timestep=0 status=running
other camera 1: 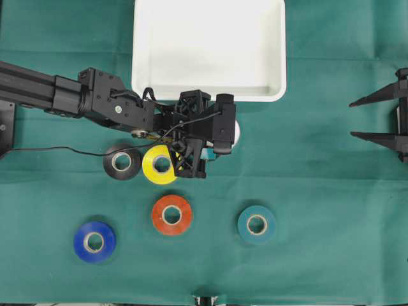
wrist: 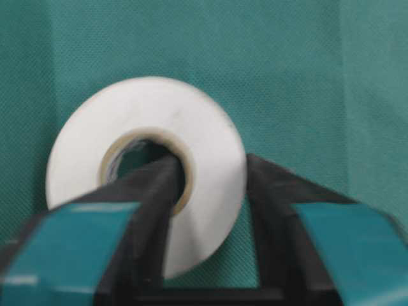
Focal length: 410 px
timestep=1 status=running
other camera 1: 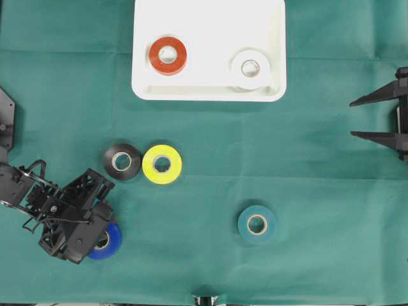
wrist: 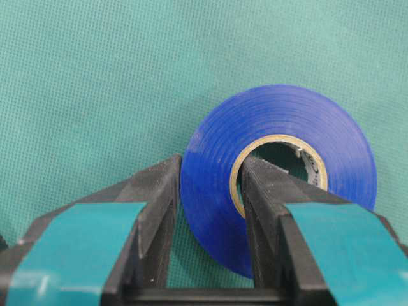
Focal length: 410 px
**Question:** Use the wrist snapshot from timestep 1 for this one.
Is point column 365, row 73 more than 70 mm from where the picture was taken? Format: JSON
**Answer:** {"value": true}

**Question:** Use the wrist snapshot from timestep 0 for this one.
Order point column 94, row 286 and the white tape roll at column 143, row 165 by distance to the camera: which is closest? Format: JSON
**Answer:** {"value": "point column 94, row 286"}

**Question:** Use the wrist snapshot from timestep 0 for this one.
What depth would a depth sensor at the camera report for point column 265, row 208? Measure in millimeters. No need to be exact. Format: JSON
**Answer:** {"value_mm": 126}

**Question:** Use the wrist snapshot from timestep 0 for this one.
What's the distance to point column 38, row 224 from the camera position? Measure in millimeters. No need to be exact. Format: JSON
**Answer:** {"value_mm": 93}

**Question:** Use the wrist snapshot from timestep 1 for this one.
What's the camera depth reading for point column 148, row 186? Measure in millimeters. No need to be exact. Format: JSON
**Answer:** {"value_mm": 120}

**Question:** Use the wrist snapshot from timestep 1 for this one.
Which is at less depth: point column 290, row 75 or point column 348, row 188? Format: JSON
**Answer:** {"value": "point column 348, row 188"}

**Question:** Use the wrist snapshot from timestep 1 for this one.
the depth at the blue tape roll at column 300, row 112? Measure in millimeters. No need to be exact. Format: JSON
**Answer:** {"value_mm": 146}

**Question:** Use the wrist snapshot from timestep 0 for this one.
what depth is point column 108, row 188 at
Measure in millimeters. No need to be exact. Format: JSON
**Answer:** {"value_mm": 120}

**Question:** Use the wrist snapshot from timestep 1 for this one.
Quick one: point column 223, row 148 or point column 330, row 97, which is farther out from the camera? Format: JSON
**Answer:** {"value": "point column 330, row 97"}

